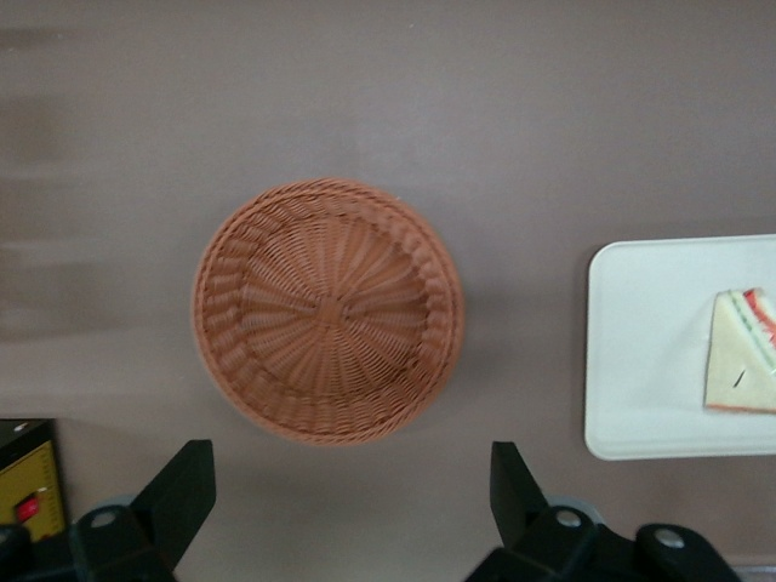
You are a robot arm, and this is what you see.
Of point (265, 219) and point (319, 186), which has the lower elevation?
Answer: point (265, 219)
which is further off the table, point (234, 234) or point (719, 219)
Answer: point (234, 234)
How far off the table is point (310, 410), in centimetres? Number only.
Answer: 2.8
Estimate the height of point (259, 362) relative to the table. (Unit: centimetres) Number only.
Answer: 1.6
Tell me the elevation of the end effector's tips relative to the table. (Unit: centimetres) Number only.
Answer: 39.5
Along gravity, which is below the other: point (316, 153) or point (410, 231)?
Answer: point (316, 153)
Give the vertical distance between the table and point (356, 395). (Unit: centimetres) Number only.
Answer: 1.5
